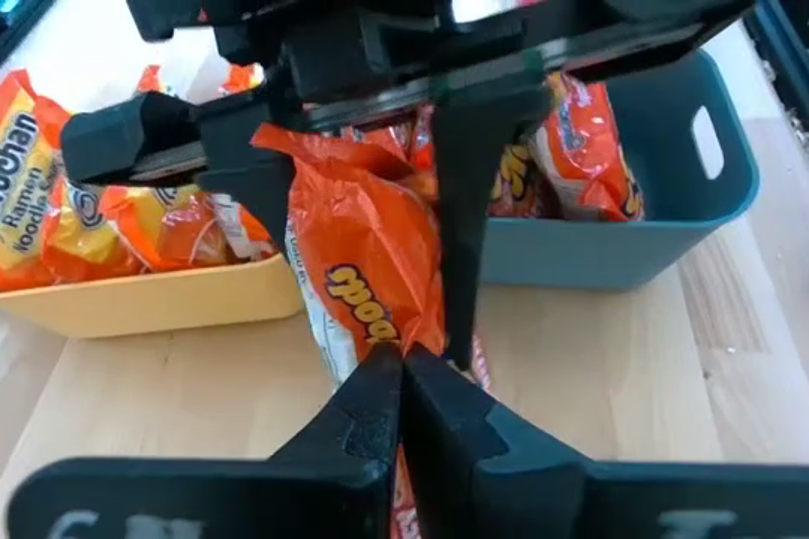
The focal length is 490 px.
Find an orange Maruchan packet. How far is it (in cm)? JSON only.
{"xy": [576, 147], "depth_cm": 20.8}
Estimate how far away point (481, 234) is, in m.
0.137
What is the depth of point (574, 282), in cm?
27.5
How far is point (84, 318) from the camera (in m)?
0.278
